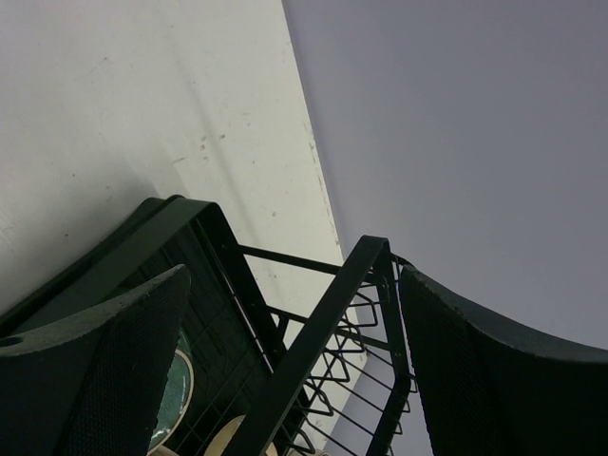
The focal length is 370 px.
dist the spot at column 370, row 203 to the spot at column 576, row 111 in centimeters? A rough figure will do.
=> 35
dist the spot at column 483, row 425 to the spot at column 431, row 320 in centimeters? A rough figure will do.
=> 3
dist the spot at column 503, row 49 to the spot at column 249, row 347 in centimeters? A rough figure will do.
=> 51
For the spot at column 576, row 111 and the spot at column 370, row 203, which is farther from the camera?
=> spot at column 370, row 203
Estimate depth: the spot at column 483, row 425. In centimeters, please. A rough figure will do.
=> 8
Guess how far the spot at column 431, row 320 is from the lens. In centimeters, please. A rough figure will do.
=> 11
